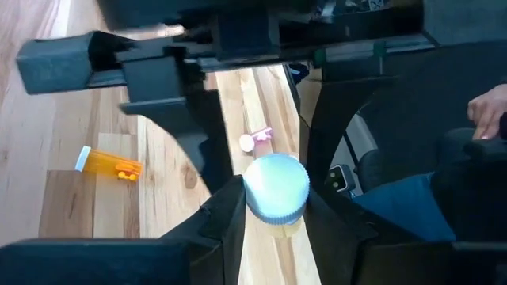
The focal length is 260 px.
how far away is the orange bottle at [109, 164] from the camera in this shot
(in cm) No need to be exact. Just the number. 29
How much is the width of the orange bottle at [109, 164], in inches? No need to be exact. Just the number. 1
